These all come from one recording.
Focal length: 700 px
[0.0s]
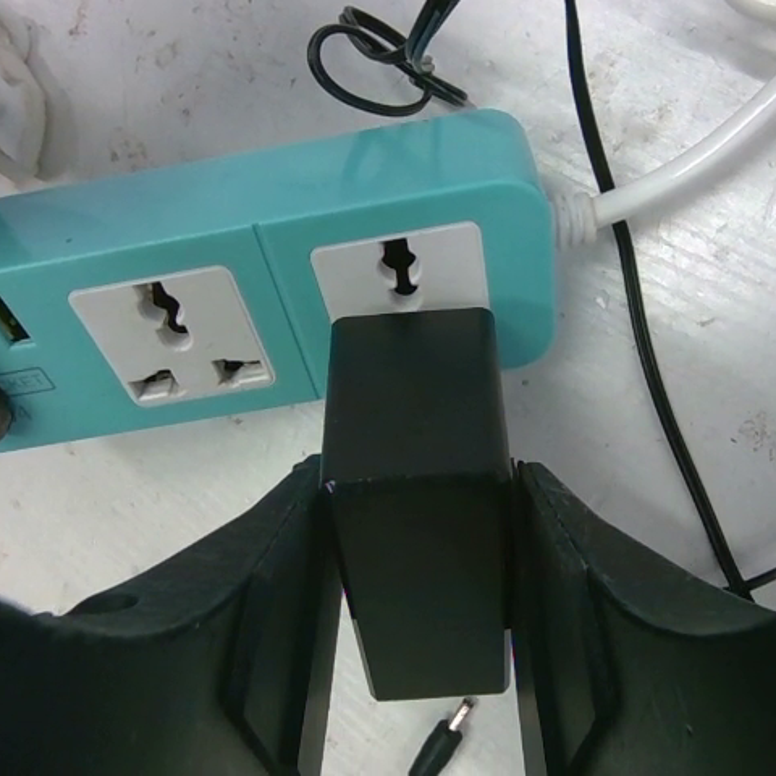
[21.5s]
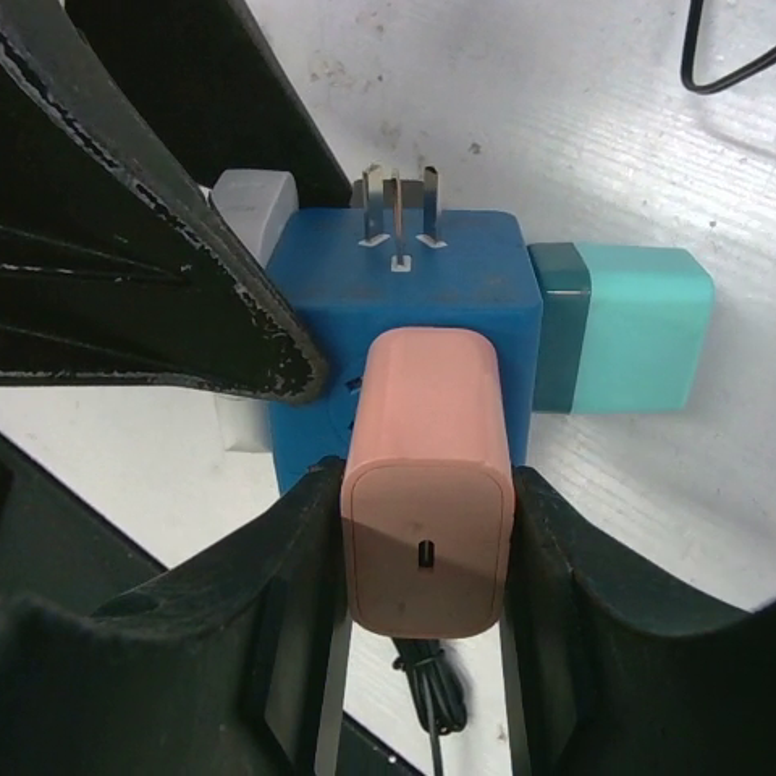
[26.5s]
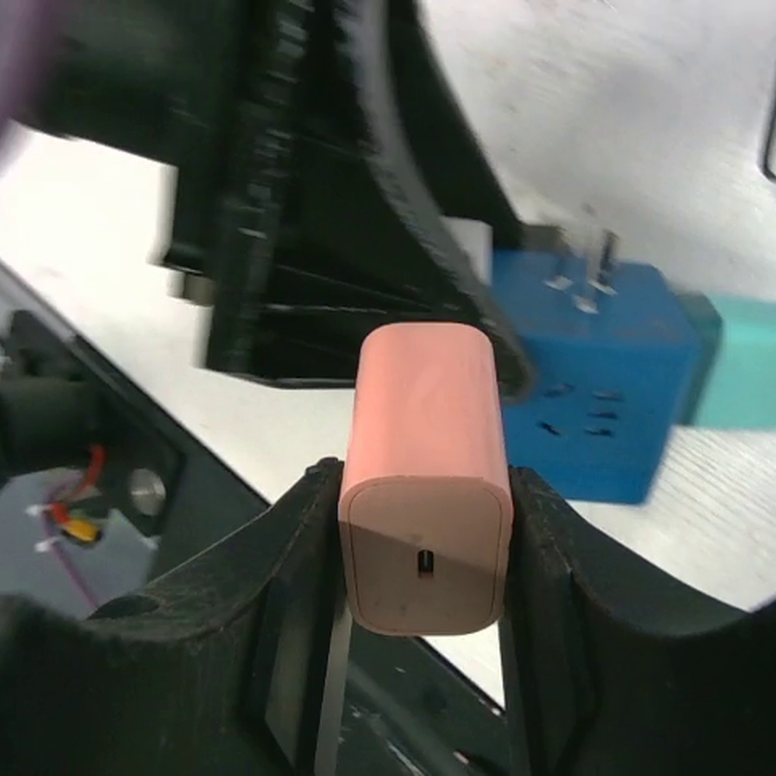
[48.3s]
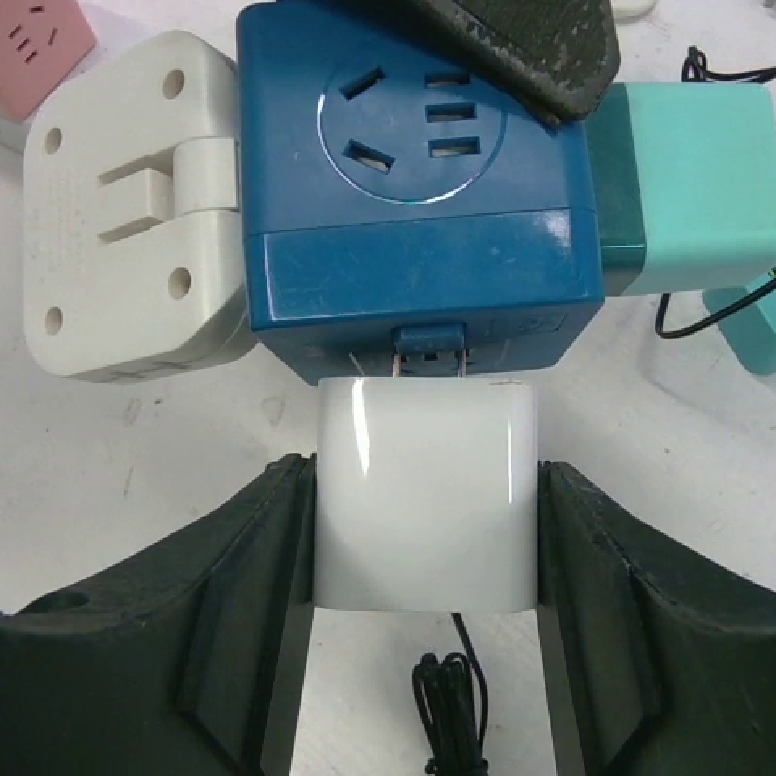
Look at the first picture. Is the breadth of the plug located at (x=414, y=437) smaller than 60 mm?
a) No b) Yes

b)

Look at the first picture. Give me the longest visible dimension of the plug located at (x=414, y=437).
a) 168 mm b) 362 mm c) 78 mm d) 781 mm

c)

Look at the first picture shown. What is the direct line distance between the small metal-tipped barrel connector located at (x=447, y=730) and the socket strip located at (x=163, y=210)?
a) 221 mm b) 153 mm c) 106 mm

b)

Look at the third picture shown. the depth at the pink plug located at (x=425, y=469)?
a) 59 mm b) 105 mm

b)

